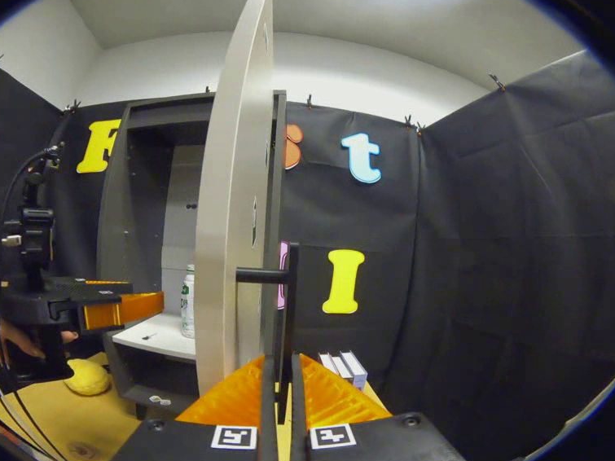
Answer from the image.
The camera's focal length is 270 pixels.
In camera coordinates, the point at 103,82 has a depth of 83.0 cm.
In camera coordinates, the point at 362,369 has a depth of 48.5 cm.
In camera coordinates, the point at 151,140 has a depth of 56.1 cm.
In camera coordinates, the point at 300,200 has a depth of 91.6 cm.
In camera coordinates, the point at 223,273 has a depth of 10.6 cm.
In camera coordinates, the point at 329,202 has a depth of 93.4 cm.
